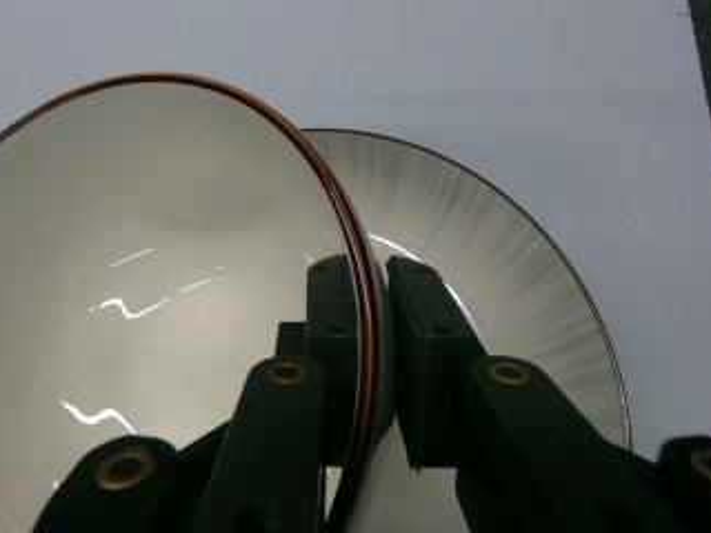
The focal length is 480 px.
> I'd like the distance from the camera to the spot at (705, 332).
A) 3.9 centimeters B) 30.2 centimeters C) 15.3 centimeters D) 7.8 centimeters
C
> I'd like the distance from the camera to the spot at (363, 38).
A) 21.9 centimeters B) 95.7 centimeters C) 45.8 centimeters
A
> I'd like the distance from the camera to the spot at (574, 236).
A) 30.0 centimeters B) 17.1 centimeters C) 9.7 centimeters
B
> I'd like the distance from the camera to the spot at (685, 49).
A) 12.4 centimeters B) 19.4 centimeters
B
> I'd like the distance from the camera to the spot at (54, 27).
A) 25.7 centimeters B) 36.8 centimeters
A
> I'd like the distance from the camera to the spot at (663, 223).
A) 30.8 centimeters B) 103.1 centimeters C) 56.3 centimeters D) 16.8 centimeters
D
